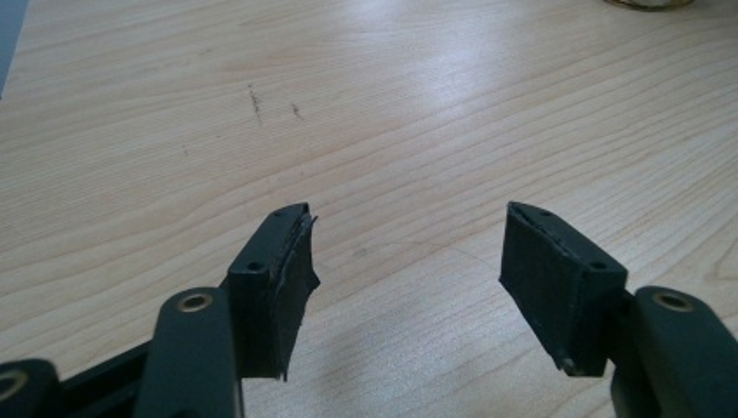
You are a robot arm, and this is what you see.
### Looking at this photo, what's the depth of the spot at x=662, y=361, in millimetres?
54 millimetres

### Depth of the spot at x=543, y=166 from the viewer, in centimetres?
18 centimetres

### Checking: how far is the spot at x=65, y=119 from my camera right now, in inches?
9 inches

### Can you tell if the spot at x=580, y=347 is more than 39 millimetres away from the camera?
yes

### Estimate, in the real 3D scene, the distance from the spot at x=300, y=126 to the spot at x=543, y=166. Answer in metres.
0.13 metres

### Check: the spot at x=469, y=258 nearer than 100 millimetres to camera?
no

